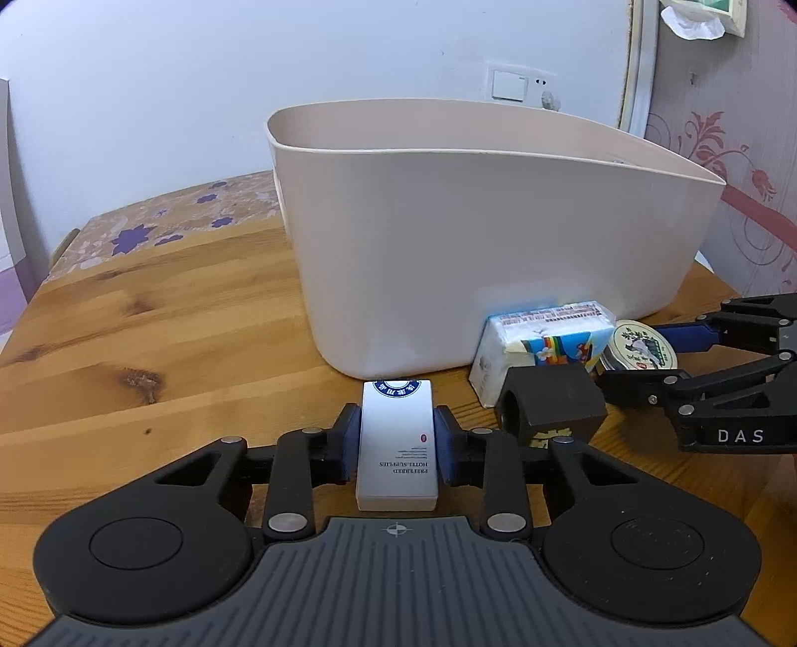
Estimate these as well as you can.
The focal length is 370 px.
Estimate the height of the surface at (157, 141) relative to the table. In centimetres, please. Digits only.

8.5

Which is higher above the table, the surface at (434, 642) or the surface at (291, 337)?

surface at (434, 642)

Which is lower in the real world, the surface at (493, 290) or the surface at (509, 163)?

surface at (493, 290)

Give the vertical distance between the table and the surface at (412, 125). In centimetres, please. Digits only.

9.6

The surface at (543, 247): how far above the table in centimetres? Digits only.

8.2

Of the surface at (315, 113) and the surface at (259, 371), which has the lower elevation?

surface at (259, 371)

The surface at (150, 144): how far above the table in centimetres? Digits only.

8.3

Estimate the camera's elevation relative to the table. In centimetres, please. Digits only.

14.7

